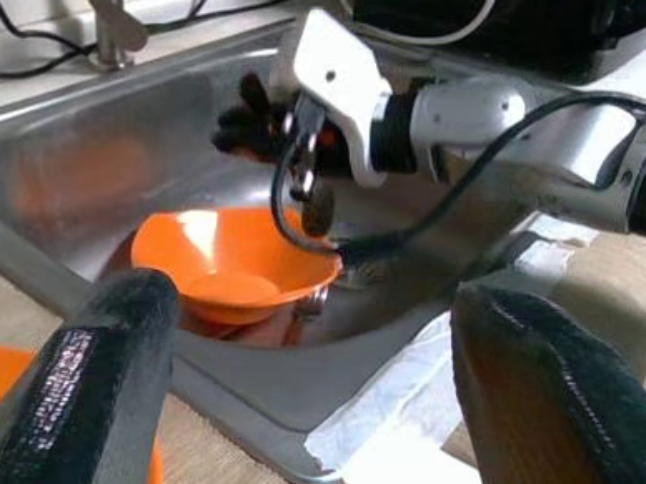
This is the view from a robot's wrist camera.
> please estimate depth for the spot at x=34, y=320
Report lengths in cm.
approximately 33.4 cm
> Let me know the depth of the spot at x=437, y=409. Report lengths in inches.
approximately 12.5 in
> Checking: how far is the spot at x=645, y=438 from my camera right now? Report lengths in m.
approximately 0.067 m
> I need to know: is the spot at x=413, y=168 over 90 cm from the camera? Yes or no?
no
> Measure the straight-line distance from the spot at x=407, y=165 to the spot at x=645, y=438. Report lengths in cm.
approximately 35.4 cm
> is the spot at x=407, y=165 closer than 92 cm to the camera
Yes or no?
yes
